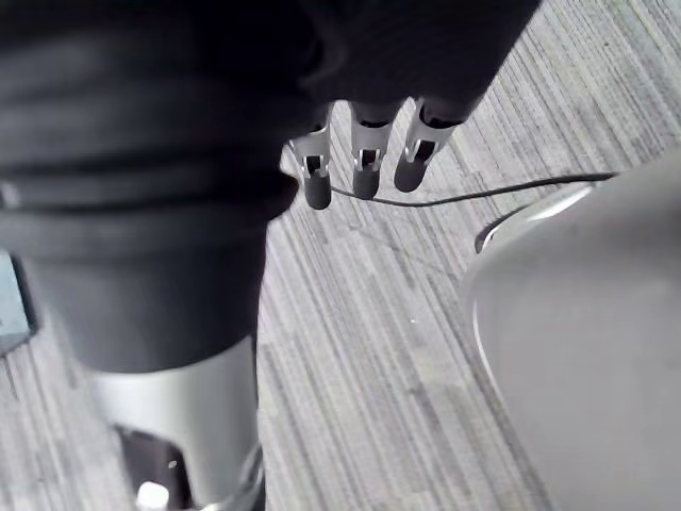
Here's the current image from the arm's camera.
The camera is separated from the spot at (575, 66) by 481 mm.
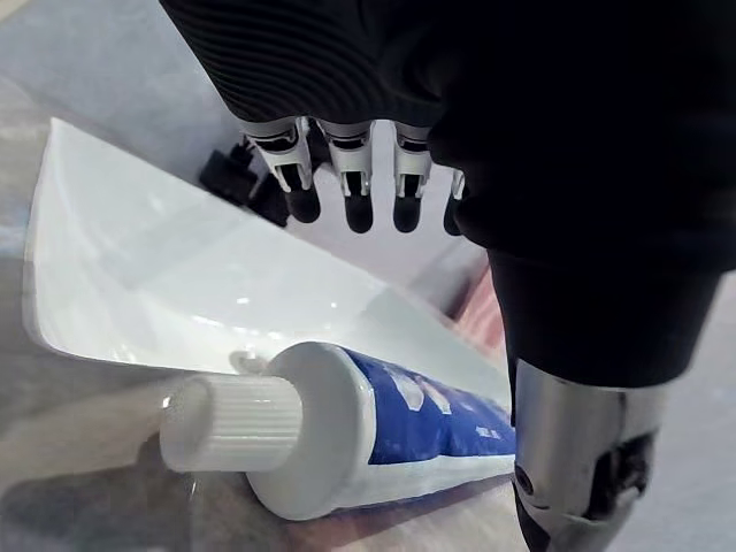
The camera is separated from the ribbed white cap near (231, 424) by 61 mm.
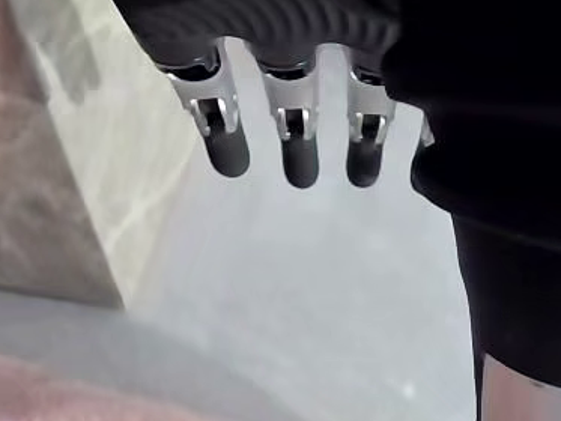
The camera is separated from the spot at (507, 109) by 53 mm.
